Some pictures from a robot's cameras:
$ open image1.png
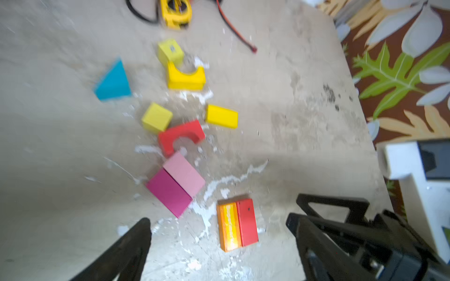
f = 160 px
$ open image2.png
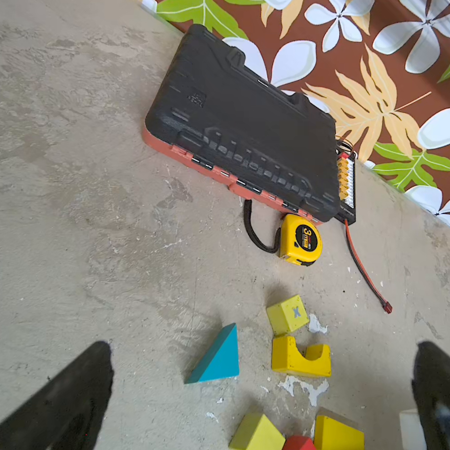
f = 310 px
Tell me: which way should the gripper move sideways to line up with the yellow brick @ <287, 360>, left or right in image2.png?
right
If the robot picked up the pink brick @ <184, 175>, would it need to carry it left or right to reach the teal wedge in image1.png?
left
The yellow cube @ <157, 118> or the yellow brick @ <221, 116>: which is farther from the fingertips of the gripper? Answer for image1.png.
the yellow brick
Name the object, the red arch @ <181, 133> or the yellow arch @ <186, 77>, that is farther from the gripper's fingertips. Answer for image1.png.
the yellow arch
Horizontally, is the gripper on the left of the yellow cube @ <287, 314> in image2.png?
yes
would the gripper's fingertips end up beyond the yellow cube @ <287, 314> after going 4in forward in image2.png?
no
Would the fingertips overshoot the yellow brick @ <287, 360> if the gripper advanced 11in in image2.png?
yes
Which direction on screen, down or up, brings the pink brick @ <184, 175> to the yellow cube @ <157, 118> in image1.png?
up
